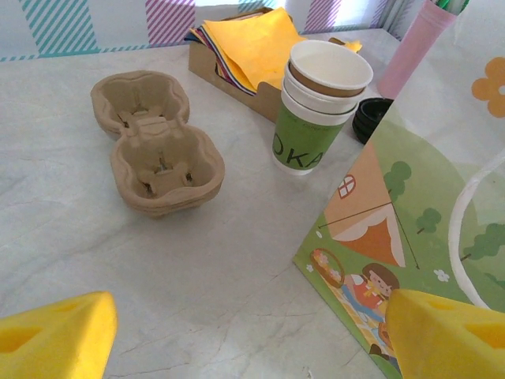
lateral correction for the brown pulp cup carrier at 167,163 = Left.
remaining stroke from fingertips to the brown pulp cup carrier at 167,163 = 0.266 m.
